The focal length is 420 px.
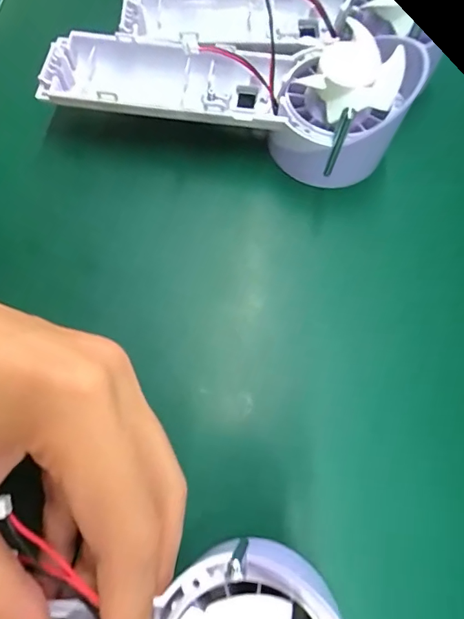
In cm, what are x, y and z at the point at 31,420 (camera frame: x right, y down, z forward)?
(-5.1, 2.8, 10.7)

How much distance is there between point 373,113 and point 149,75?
117mm

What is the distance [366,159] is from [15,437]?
191mm

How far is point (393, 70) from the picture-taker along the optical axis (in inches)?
7.72

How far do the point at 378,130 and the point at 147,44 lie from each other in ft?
0.399

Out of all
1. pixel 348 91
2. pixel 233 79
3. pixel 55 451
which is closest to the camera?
pixel 55 451

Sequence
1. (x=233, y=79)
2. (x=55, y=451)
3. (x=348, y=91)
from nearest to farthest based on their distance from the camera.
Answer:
(x=55, y=451) → (x=348, y=91) → (x=233, y=79)

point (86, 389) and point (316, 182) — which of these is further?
point (316, 182)

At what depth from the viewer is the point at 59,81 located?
20.4 cm

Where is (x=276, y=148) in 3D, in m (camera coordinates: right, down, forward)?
(0.023, -0.081, 0.213)

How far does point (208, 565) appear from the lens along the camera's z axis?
132 mm

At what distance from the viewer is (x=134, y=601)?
112 millimetres

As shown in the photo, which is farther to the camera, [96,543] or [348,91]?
[348,91]

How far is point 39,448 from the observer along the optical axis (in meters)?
0.108

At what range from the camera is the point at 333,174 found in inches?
8.39

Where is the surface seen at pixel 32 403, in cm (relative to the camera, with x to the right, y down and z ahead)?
(-5.0, 2.4, 10.7)

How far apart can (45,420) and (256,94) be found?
0.186 m

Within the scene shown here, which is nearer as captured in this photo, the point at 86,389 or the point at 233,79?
the point at 86,389

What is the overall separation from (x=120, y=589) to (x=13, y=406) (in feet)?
0.182

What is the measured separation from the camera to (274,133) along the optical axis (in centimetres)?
20.8

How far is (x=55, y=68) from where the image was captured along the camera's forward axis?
0.670 ft

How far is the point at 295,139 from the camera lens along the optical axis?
20.1 cm

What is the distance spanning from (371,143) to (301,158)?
33mm
